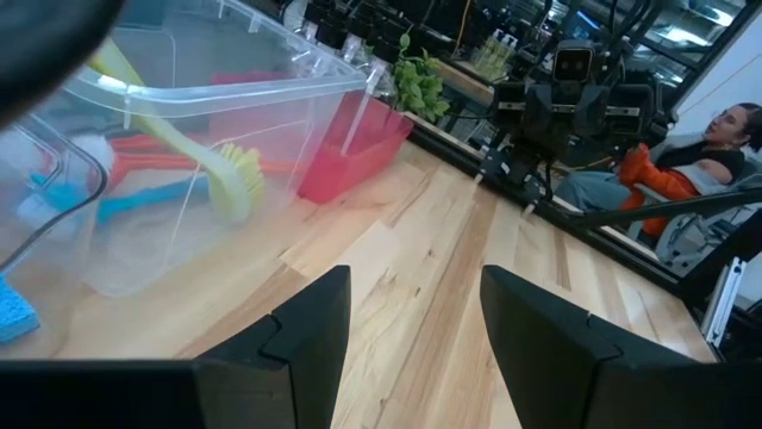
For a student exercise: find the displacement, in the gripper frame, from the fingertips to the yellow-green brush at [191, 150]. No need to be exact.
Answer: 12 cm left / 2 cm up / 13 cm forward.
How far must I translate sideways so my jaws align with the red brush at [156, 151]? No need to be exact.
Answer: 13 cm left.
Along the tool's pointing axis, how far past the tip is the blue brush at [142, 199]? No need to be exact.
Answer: 12 cm.
